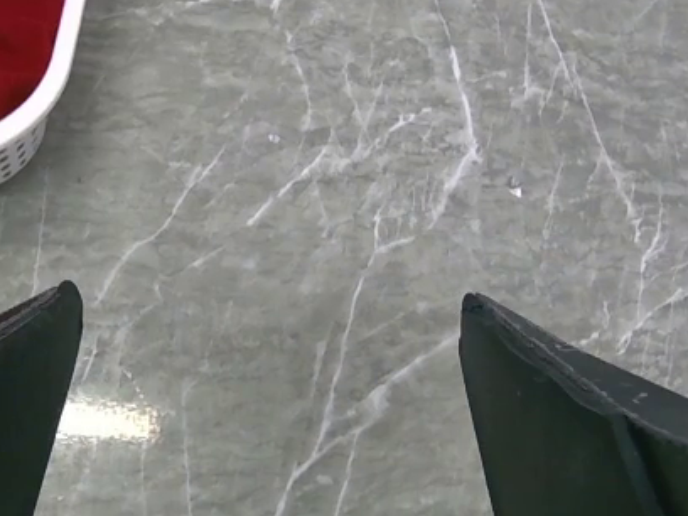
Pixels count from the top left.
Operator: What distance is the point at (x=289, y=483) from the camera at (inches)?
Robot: About 14.1 in
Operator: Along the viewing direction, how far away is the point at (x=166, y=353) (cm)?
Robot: About 36.5 cm
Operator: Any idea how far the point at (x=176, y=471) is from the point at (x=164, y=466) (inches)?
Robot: About 0.3 in
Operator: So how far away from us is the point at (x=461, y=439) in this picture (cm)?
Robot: About 39.7 cm
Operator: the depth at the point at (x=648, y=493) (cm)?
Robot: About 7.4 cm
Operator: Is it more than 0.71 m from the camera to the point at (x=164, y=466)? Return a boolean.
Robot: False
